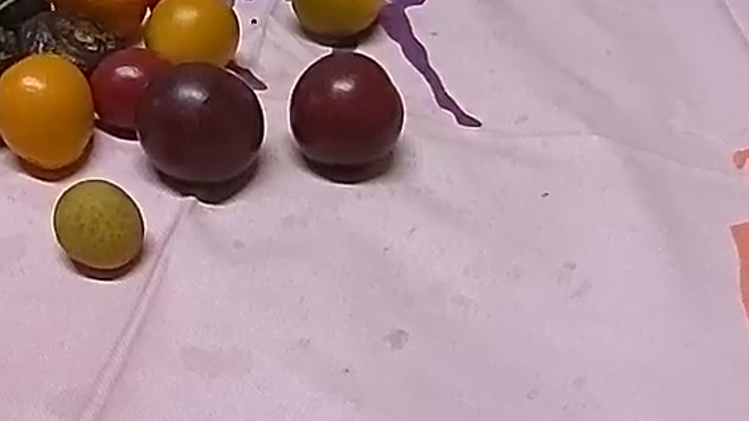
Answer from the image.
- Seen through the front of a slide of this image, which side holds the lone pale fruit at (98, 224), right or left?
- Left
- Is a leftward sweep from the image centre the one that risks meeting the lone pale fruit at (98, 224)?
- Yes
